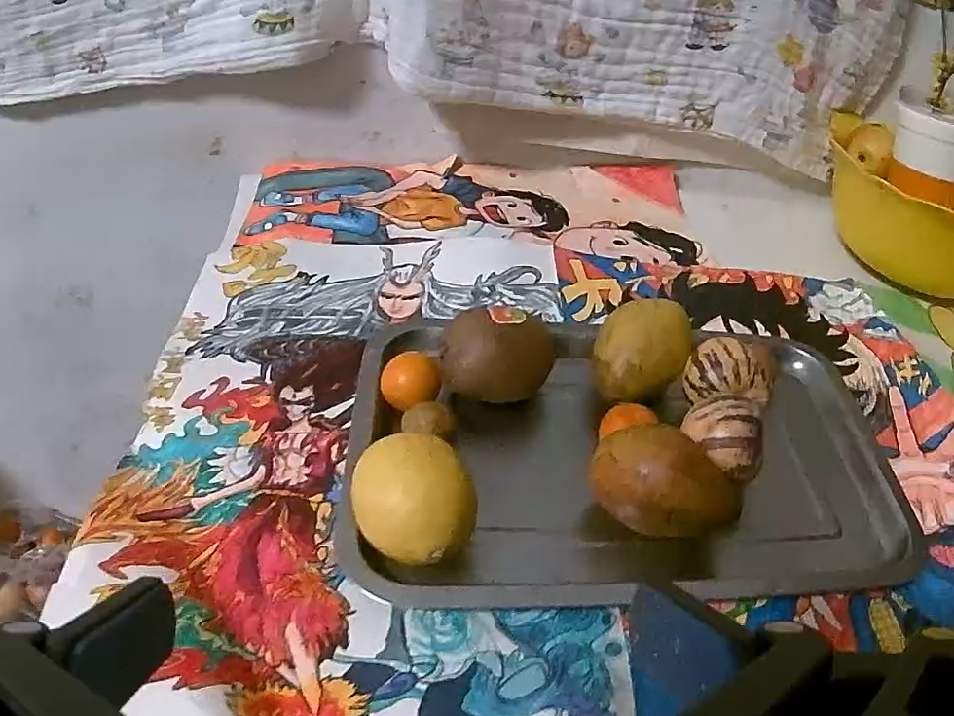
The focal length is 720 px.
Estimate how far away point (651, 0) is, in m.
0.494
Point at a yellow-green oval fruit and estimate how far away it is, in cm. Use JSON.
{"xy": [414, 497], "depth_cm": 30.5}
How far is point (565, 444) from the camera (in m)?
0.388
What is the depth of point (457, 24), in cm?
48.6
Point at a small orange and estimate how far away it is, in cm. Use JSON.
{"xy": [408, 382], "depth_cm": 39.0}
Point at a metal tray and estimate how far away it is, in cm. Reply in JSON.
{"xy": [825, 518], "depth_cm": 33.9}
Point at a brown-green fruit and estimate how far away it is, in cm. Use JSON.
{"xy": [651, 474], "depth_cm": 31.6}
